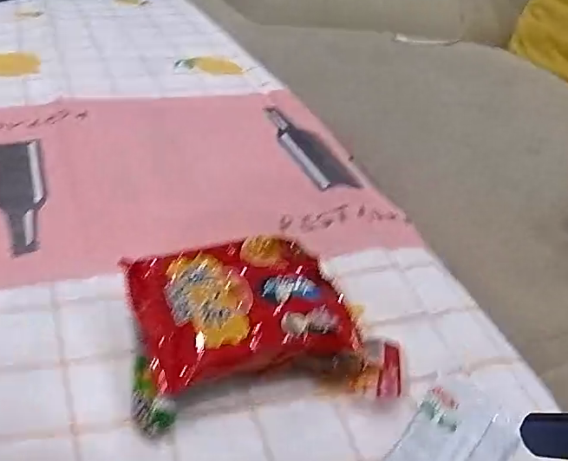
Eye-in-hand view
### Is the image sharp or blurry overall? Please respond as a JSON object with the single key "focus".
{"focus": "blurry"}

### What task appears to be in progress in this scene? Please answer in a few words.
Possibly handling or tidying packaged items

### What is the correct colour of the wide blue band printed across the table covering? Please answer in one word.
Pink

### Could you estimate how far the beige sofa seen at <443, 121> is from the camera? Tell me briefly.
Somewhere near 736 mm.

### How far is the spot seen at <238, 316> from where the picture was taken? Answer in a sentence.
I'd say 343 mm.

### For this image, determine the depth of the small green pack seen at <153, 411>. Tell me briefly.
302 mm, roughly.

